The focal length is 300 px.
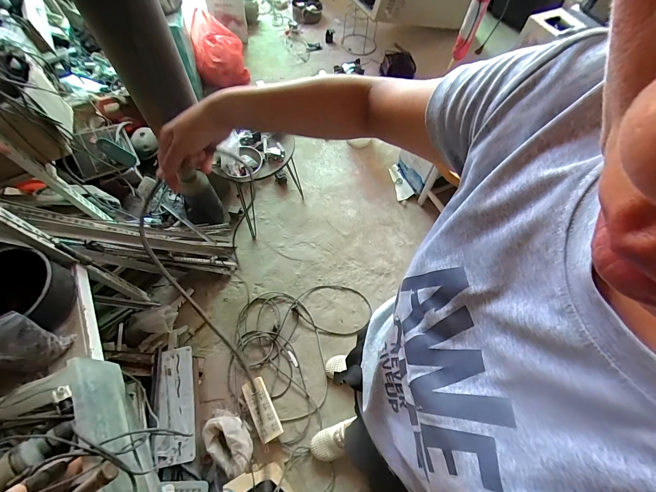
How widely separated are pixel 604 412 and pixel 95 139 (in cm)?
183.8

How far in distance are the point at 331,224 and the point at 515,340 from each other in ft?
4.79

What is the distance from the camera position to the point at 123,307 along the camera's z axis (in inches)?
49.73

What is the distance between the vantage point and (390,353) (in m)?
0.35

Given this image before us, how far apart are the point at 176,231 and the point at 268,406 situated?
83.9 cm

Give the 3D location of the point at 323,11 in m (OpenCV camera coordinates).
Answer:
(-0.035, -1.632, 2.096)

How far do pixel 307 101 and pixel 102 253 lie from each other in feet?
3.46

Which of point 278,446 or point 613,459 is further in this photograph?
point 278,446

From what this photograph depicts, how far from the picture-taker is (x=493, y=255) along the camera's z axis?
0.21 m

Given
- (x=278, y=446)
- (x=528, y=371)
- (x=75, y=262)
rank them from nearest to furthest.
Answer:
(x=528, y=371) → (x=75, y=262) → (x=278, y=446)

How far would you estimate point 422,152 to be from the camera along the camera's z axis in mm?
374

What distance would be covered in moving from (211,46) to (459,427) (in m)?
2.08

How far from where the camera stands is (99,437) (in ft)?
2.04

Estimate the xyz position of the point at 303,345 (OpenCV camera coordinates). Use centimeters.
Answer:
(-11.0, 44.4, 133.3)

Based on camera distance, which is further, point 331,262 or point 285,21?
point 285,21

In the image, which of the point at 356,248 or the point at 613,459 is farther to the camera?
the point at 356,248

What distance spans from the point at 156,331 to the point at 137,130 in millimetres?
994

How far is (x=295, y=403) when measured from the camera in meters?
1.22

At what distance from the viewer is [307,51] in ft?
7.03

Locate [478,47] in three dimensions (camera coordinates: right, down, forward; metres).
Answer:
(0.710, -0.934, 1.418)

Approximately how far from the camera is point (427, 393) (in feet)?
0.78

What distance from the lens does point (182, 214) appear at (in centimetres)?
146.3

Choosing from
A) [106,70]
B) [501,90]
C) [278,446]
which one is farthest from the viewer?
[106,70]
